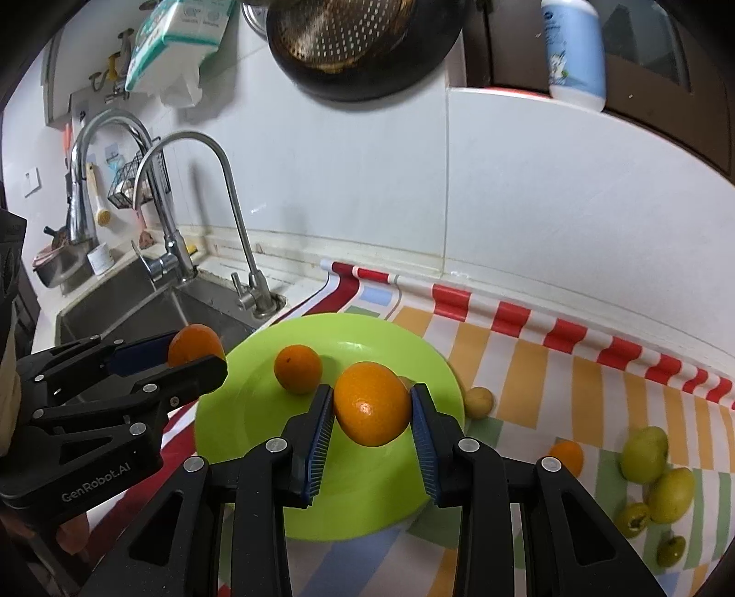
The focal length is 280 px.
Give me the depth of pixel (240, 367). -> 9.7 inches
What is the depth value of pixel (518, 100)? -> 6.6 inches
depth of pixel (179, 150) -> 17.1 inches
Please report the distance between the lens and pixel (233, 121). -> 12.9 inches
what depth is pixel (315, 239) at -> 15.5 inches
